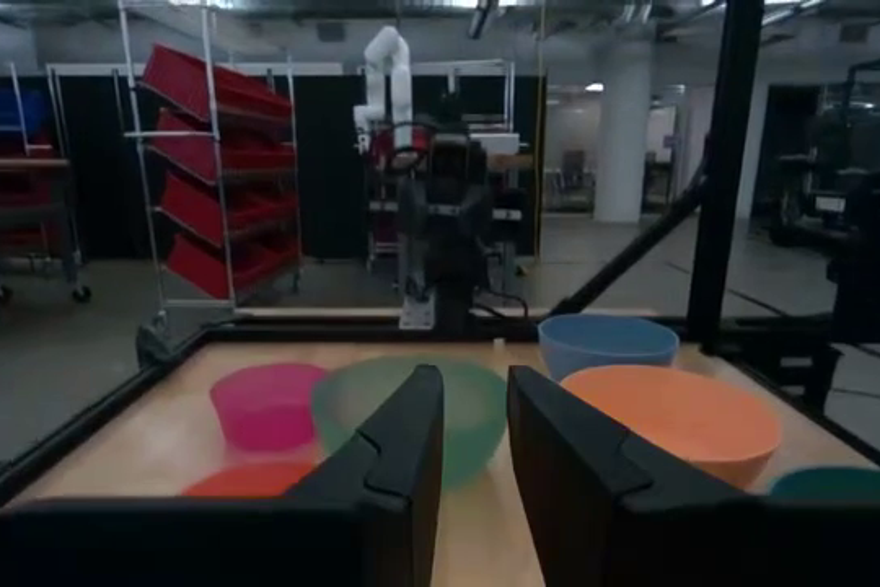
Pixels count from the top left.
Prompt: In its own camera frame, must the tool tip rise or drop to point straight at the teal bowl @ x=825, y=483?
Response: down

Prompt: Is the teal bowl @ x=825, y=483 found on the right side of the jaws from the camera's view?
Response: yes

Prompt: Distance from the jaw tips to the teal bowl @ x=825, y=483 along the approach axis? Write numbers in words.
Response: seven inches

